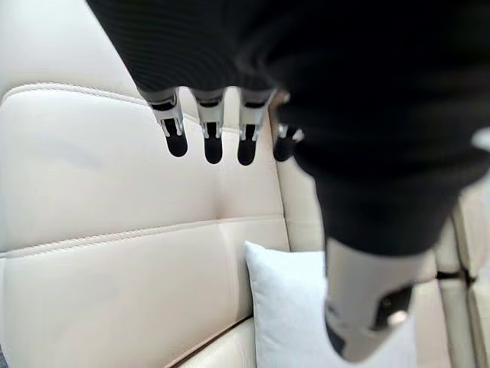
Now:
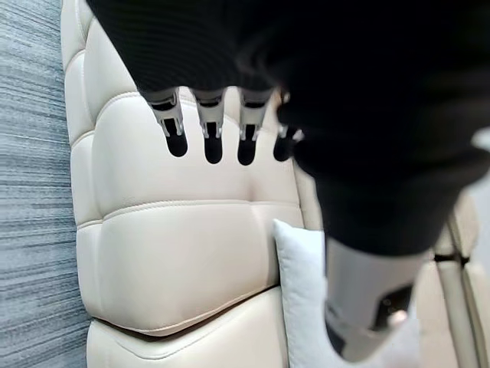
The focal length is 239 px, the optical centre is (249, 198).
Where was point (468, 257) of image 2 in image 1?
[475, 277]
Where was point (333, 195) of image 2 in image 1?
on the gripper
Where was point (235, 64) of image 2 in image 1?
on the gripper
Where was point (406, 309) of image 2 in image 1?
on the gripper
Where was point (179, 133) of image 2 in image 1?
on the gripper
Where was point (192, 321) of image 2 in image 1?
out of view
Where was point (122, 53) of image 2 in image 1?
on the gripper
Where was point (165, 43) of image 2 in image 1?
on the gripper
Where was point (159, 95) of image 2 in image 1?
on the gripper
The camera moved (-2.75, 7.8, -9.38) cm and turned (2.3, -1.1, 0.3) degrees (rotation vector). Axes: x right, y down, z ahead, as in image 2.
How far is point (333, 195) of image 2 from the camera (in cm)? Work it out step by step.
Match in image 1: it moves with the camera, so can't triangulate
Depth ≈ 6.6 cm
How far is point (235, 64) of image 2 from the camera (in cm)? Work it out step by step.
Match in image 1: it moves with the camera, so can't triangulate
Depth ≈ 7.6 cm
